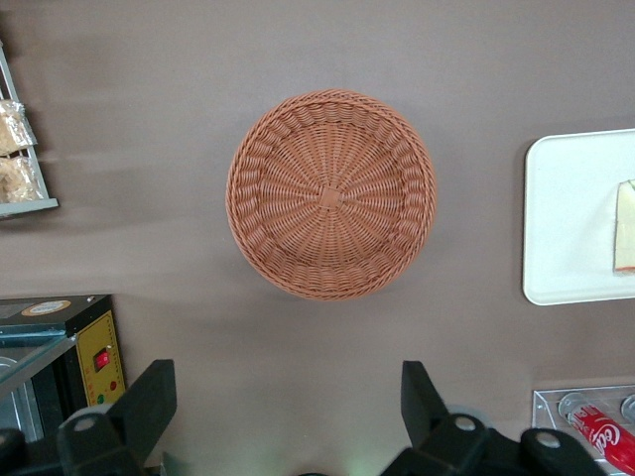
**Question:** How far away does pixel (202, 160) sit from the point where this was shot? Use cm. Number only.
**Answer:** 58.0

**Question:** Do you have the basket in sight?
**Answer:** yes

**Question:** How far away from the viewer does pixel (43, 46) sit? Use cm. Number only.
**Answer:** 54.8

